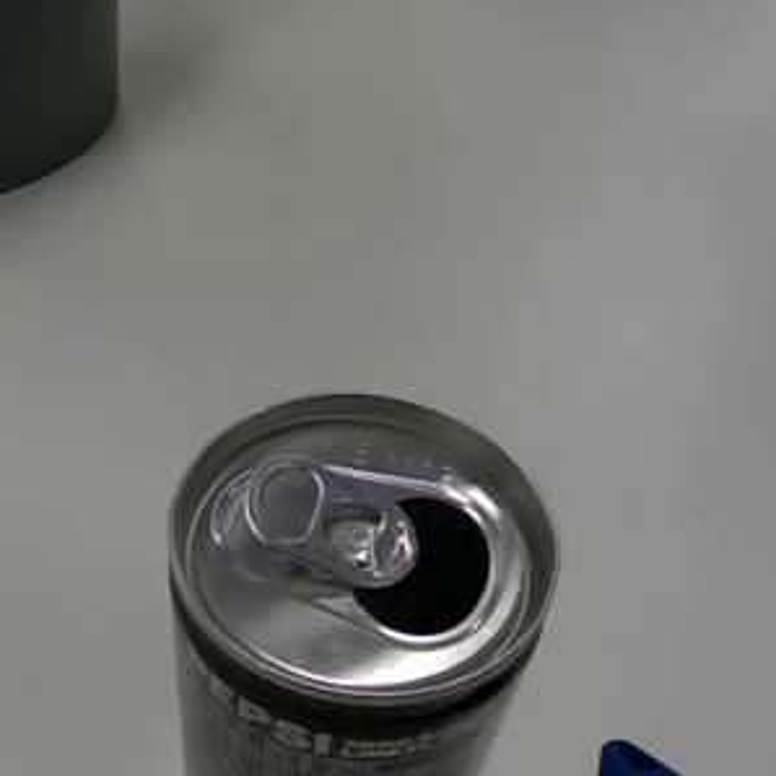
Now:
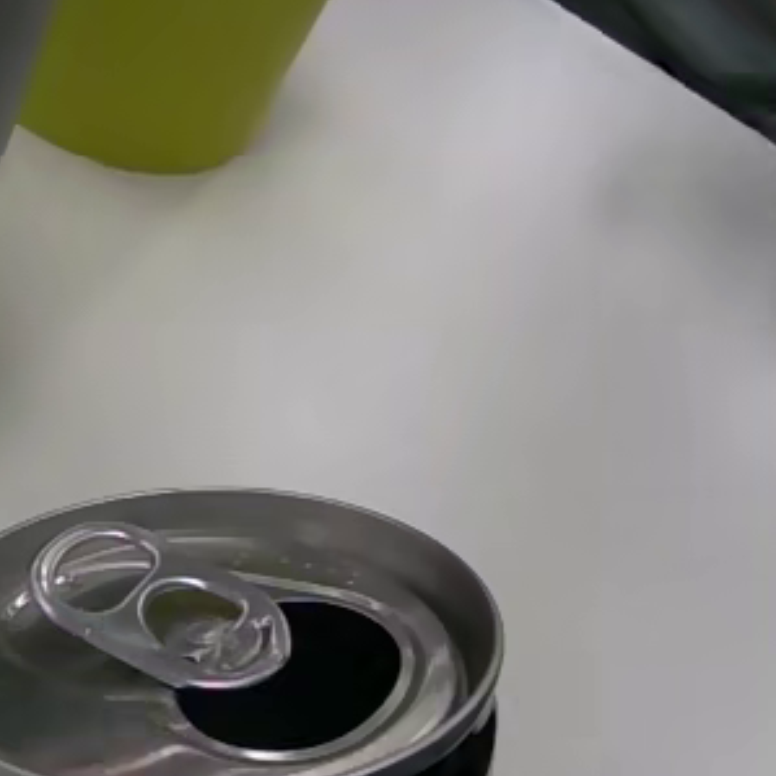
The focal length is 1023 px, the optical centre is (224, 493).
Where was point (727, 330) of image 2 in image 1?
out of view
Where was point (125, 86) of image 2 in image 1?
out of view
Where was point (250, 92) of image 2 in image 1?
out of view
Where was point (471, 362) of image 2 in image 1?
out of view
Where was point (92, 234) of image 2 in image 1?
out of view
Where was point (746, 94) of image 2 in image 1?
out of view
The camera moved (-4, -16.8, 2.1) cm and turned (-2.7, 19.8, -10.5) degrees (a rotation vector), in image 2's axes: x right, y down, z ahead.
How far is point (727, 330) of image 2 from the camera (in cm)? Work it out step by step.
In image 1: out of view, so can't triangulate
Depth ≈ 61.7 cm
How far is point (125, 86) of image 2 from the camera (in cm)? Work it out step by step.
In image 1: out of view, so can't triangulate
Depth ≈ 44.7 cm
